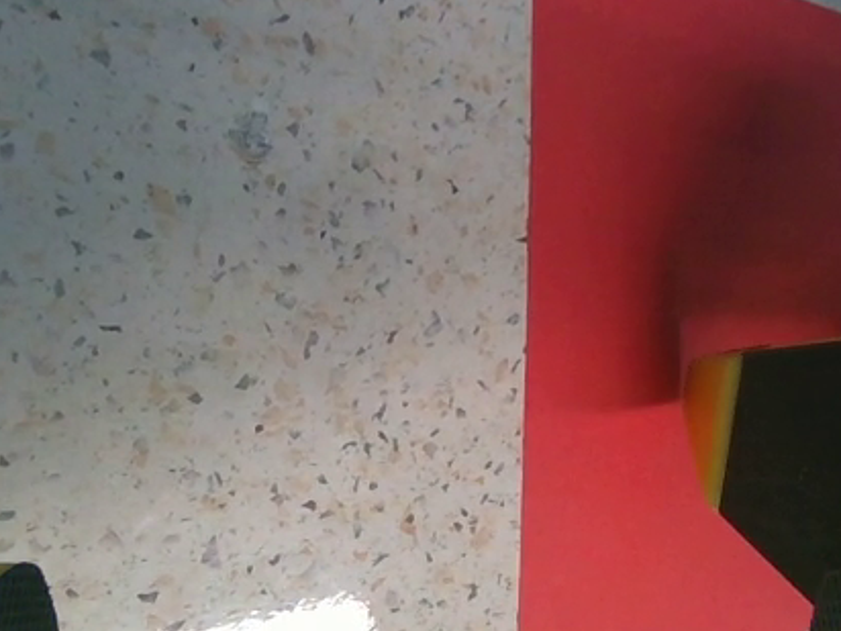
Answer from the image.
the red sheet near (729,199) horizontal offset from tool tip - Right: 80 mm.
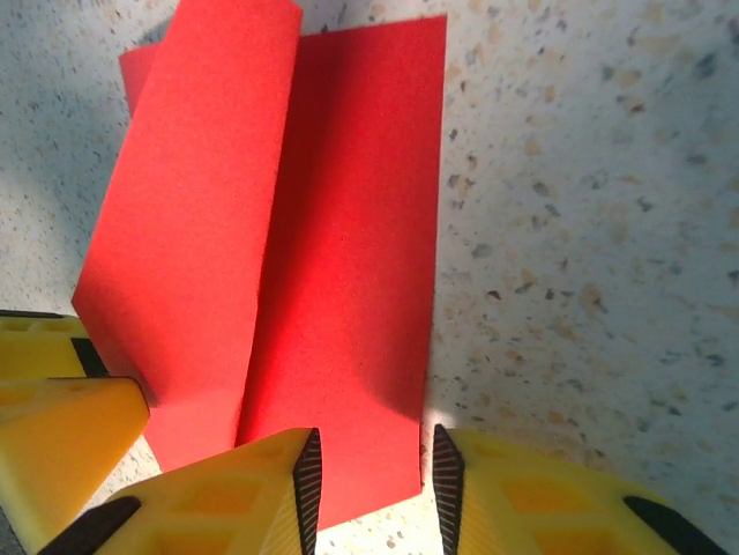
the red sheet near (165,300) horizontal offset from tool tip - Left: 55 mm.
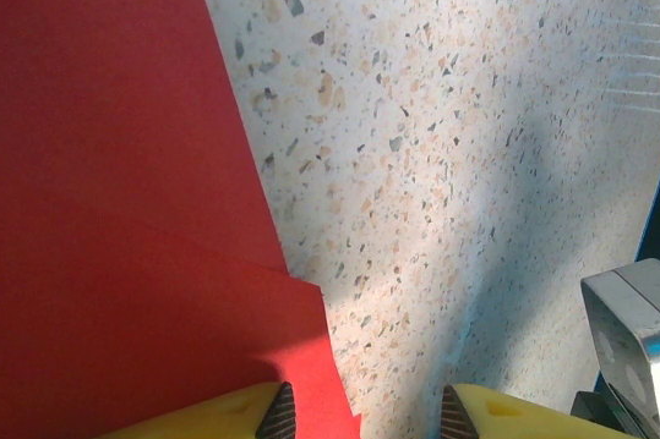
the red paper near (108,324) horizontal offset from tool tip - Left: 35 mm.
